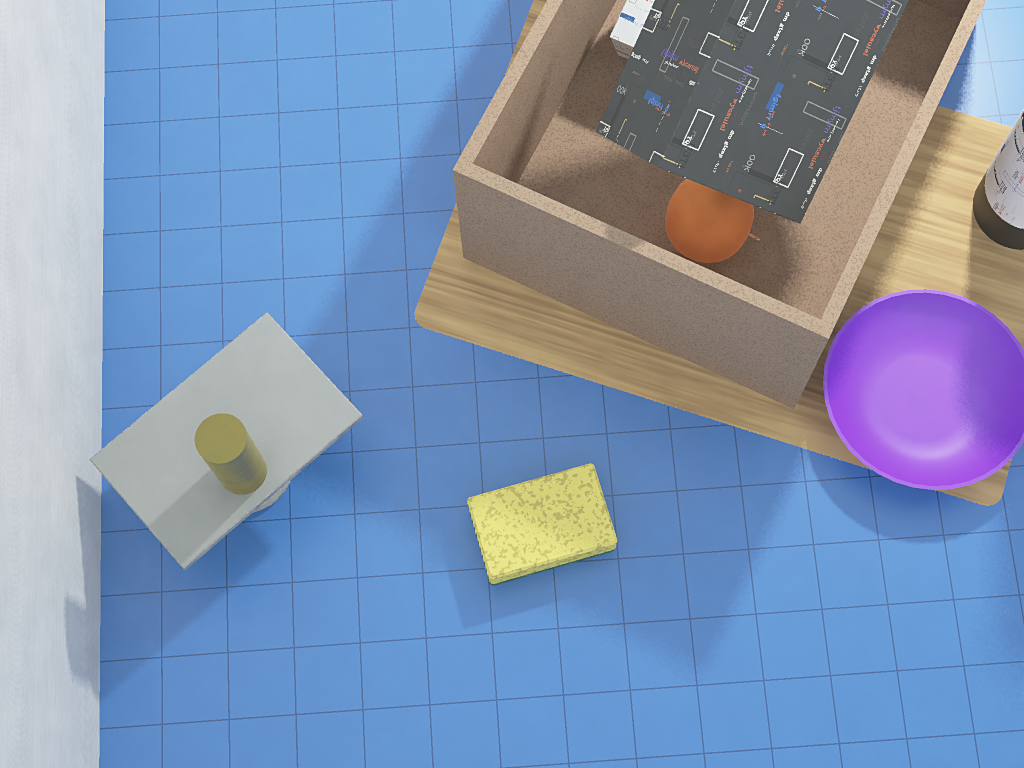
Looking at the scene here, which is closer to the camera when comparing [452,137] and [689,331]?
[689,331]

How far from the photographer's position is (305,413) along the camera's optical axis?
124.8cm

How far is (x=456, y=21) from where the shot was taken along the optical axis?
144.6 cm

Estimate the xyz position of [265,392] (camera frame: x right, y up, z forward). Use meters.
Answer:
(-0.188, -0.006, 1.254)

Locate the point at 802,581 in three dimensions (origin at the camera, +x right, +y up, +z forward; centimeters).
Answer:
(22.7, -15.4, 128.7)

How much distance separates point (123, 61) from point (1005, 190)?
2.472 feet

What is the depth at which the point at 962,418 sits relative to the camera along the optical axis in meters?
1.321

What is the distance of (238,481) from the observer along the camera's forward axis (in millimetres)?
1194

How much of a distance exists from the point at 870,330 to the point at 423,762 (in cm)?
49.4

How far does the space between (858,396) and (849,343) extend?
0.043 metres

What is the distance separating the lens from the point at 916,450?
51.72 inches

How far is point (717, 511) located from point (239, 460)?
1.271 feet

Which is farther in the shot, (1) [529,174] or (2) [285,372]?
(1) [529,174]

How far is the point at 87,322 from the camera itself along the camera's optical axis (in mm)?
1315

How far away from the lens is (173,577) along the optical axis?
129.7 centimetres

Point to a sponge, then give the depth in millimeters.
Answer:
[542, 524], 1275 millimeters

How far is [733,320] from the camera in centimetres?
122.2

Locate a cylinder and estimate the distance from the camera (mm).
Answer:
[231,453], 1147 mm

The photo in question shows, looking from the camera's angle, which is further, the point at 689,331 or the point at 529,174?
the point at 529,174
